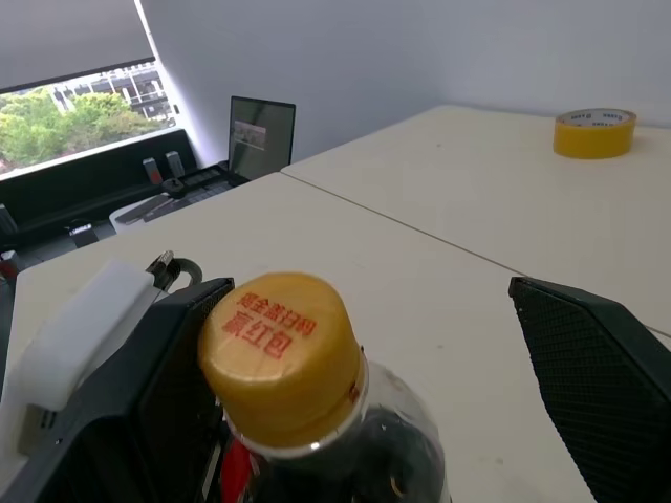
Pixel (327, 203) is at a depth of 53.6 centimetres.
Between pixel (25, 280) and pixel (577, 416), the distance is 62.9 centimetres.
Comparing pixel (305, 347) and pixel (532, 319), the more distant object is pixel (532, 319).
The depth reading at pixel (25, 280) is 52.9 centimetres.
